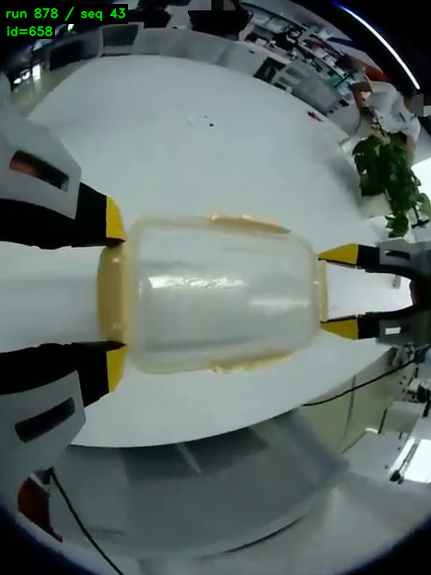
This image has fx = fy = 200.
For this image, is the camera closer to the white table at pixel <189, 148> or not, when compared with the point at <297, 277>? no
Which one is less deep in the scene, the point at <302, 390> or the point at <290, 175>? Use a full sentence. Of the point at <302, 390> and the point at <290, 175>, the shallower in depth is the point at <302, 390>.
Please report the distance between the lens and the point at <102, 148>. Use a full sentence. The distance from the camera to the point at <102, 148> is 23.9 cm.
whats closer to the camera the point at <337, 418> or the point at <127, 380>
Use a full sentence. Between the point at <337, 418> and the point at <127, 380>, the one that comes first in depth is the point at <127, 380>.
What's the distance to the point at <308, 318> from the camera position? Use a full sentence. The depth of the point at <308, 318> is 19.5 cm.
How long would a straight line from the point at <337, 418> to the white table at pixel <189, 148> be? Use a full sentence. The distance of the point at <337, 418> from the white table at pixel <189, 148> is about 235.6 cm.
